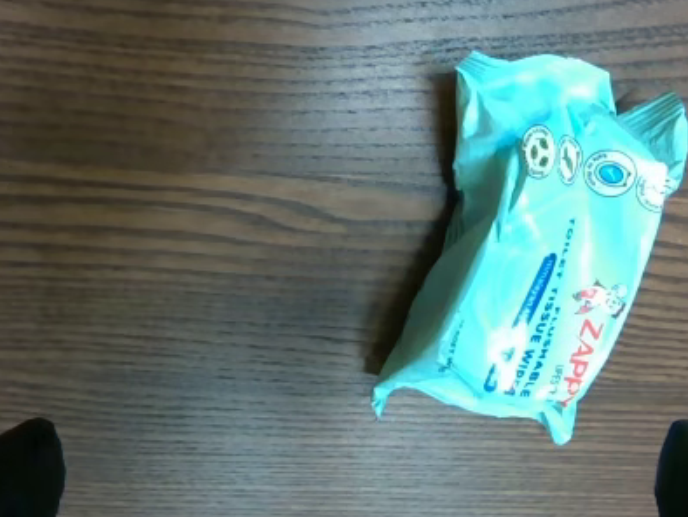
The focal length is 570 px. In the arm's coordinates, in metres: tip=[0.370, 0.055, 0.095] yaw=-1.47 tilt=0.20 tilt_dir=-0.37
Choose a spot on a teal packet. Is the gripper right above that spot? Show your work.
Teal packet: pixel (570, 170)
Where the gripper would land: (319, 266)
Offset right in the image ≈ 0.068 m
Offset up in the image ≈ 0.037 m
Image right, in the arm's axes = (cos(yaw), sin(yaw)) = (cos(-1.47), sin(-1.47)) = (0.101, -0.995)
Image up, in the arm's axes = (-sin(yaw), cos(yaw)) = (0.995, 0.101)
Move = offset right · image right + offset up · image up = 0.068 · (0.101, -0.995) + 0.037 · (0.995, 0.101) = (0.044, -0.064) m
Target = tip + move = (0.370, 0.055) + (0.044, -0.064) = (0.414, -0.009) m
Distance to move = √(0.044² + (-0.064)²) = 0.078 m
Lined up (within 0.02 m)? 0.078 ≥ 0.02, so no
